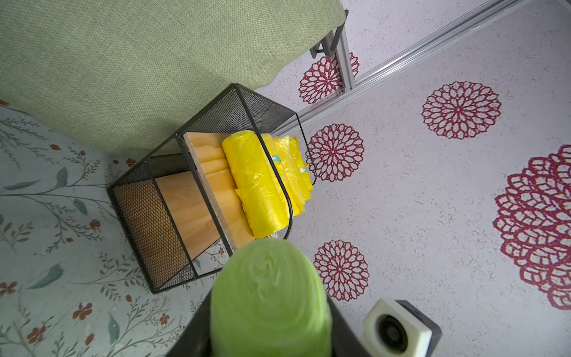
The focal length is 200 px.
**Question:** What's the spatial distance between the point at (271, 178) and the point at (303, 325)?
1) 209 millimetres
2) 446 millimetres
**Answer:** 1) 209 millimetres

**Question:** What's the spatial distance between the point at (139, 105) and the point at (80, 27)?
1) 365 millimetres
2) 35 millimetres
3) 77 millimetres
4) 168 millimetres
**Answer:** 3) 77 millimetres

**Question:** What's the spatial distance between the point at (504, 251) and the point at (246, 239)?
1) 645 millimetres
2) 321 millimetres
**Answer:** 1) 645 millimetres

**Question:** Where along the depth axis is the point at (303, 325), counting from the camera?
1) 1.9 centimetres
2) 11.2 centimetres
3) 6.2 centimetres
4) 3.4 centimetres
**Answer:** 3) 6.2 centimetres

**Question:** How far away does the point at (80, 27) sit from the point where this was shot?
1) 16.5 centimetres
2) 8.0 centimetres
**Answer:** 1) 16.5 centimetres

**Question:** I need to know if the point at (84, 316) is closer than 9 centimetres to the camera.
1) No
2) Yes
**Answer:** 1) No

